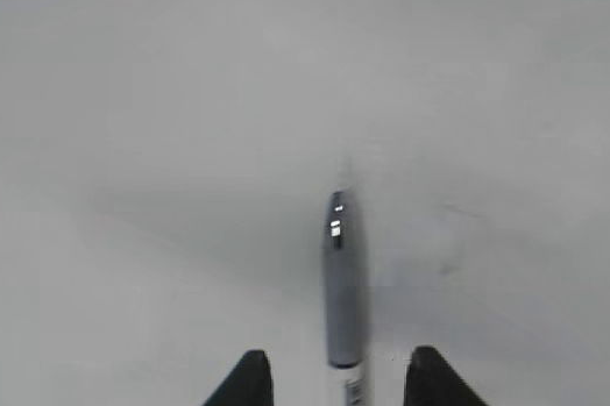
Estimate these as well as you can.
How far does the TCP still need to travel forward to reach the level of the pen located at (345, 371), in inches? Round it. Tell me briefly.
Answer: 2 in or so.
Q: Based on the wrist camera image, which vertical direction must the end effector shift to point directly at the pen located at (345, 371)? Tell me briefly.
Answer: Move down in the image.
